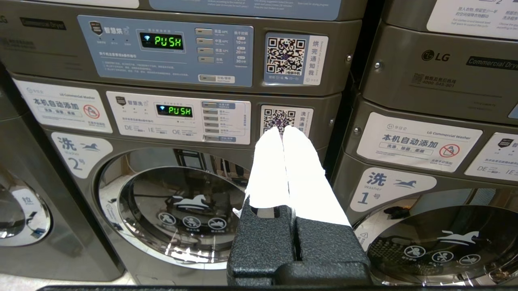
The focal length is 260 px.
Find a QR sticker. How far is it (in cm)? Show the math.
Pixel: (286, 49)
Opposite edges: (267, 54), (304, 57)
Size in the image = √((304 - 267)² + (57 - 54)²) = 37 px
Physical size ≈ 6.2 cm
Distance = focal length · physical size / size in the image = 260 · 6.2 / 37 = 43.6 cm
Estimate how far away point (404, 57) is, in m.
0.410
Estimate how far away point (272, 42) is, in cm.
42.5
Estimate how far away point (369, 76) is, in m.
0.459
